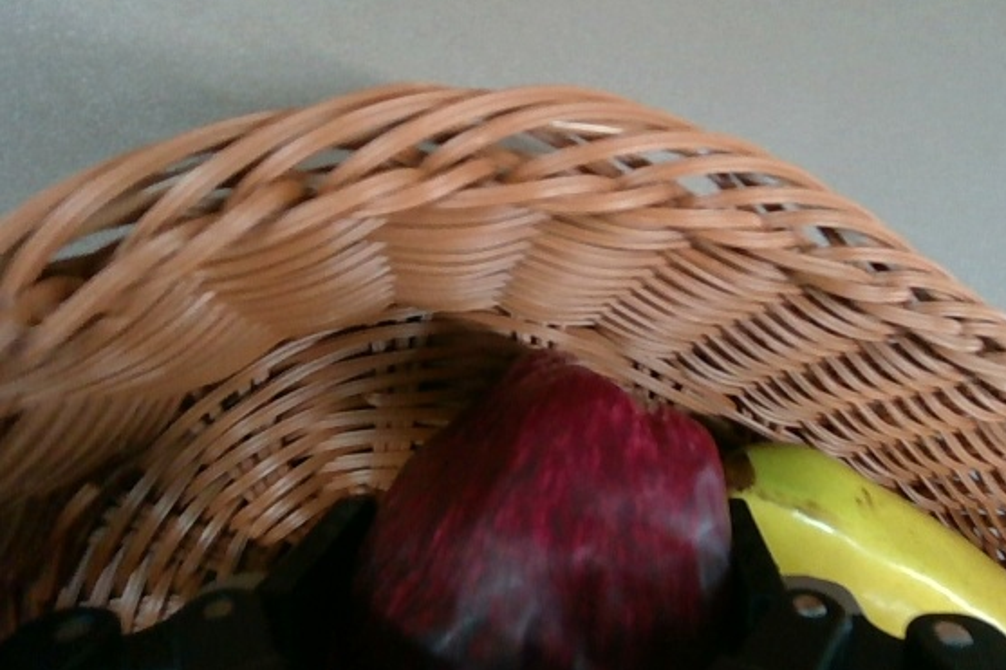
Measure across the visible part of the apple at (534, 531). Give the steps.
Actual size ≈ 6.5 cm
Endpoints: (367, 531), (732, 531)
Size in the image = 732 - 367 = 365 px
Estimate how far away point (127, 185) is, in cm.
8.4
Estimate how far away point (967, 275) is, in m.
0.222
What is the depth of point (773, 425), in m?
0.185
